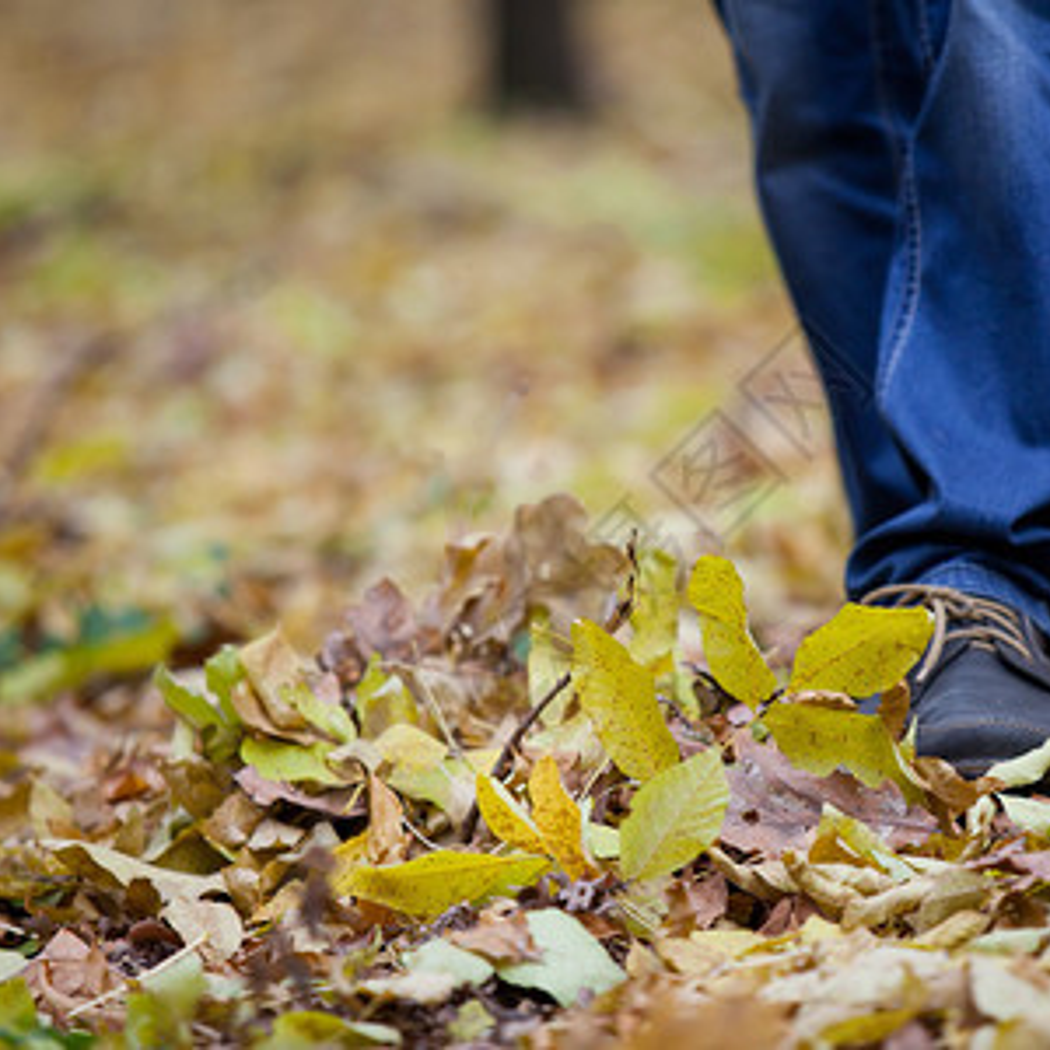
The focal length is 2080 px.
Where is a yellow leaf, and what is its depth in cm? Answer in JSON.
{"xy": [439, 880], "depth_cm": 96.3}
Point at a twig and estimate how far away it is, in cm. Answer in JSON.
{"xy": [512, 747], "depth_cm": 106.0}
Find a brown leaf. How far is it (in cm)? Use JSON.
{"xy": [299, 796], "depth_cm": 107.8}
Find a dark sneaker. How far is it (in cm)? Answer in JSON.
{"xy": [992, 687], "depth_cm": 108.4}
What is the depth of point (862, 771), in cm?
101.2
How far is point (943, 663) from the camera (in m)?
1.102
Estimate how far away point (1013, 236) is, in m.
1.158
